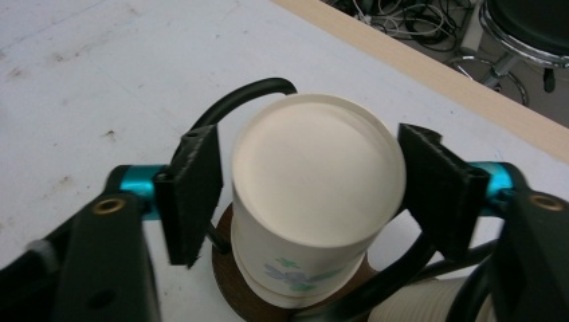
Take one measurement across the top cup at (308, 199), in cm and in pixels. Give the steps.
Actual size ~ 5.0 cm
Endpoints: (234, 150), (371, 242)
Apparent size = sqrt((371 - 234)**2 + (242 - 150)**2) = 165 px
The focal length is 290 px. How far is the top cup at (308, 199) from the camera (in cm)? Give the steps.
Distance from the camera = focal length * actual size / apparent size = 290 * 5.0 / 165 = 8.8 cm
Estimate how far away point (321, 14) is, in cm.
37.9
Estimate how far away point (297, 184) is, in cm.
8.7
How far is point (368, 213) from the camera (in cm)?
8.4
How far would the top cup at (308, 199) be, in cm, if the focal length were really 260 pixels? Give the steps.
Distance from the camera = focal length * actual size / apparent size = 260 * 5.0 / 165 = 7.9 cm
